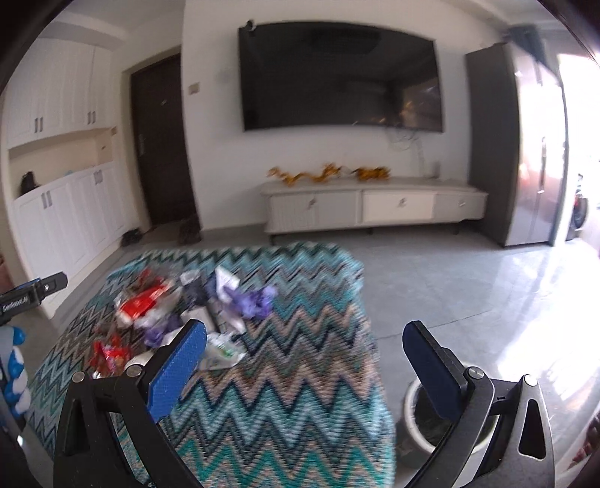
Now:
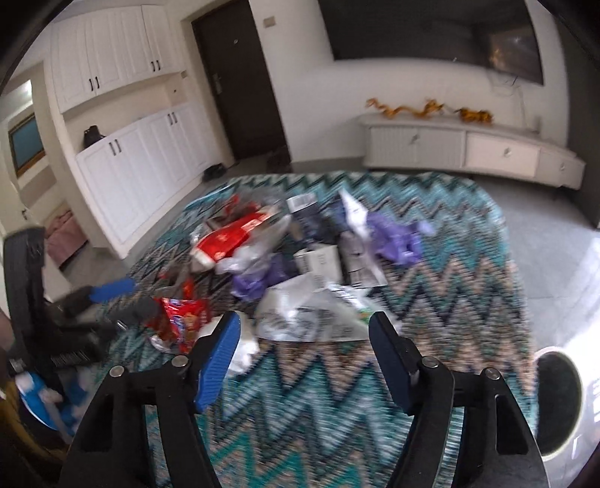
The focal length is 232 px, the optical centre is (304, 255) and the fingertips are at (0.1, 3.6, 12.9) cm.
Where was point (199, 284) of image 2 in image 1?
[123, 337]
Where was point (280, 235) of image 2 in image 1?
[176, 301]
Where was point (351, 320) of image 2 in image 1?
[217, 355]
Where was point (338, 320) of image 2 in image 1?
[209, 355]
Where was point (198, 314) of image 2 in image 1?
[124, 357]
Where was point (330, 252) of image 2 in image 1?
[202, 311]
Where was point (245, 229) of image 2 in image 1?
[153, 296]
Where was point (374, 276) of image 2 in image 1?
[234, 326]
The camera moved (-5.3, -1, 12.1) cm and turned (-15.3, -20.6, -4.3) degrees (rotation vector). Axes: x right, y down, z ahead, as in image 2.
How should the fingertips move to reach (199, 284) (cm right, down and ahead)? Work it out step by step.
Match in image 1: (123, 337)
Lens distortion: too large to triangulate
Depth ≈ 28.7 cm
Right of the camera ≈ -14.1 cm
Down from the camera ≈ 3.9 cm
Offset = (right, down, depth) − fingertips = (-14.1, 3.9, 28.7) − (0.1, 3.6, 12.9) = (-14.2, 0.3, 15.8) cm
Between the fingers? no
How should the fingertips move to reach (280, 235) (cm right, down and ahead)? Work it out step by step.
Match in image 1: (176, 301)
Lens distortion: too large to triangulate
Depth ≈ 28.0 cm
Right of the camera = (x − centre x) × depth / focal length = (280 − 304) × 28.0 / 232 = -2.9 cm
Down from the camera = (y − centre y) × depth / focal length = (235 − 255) × 28.0 / 232 = -2.4 cm
Offset = (right, down, depth) − fingertips = (-2.9, -2.4, 28.0) − (0.1, 3.6, 12.9) = (-3.0, -6.0, 15.1) cm
Between the fingers? no
